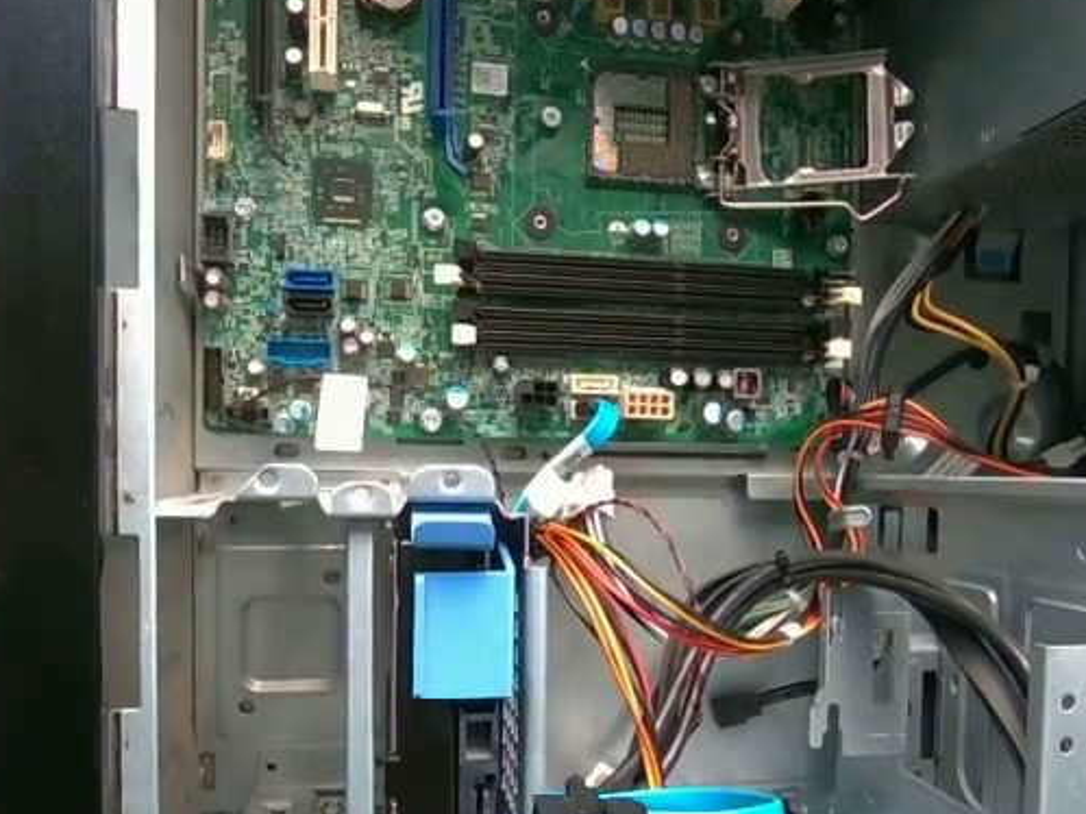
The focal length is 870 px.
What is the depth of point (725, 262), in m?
0.328
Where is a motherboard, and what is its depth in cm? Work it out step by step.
Location: (469, 238)
Endpoints: (203, 208), (841, 208)
Size in the image = 841 - 203 = 638 px
True size ≈ 23.7 cm
Distance from the camera = focal length · true size / size in the image = 870 · 23.7 / 638 = 32.3 cm
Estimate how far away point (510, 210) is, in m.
0.314
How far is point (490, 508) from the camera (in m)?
0.177
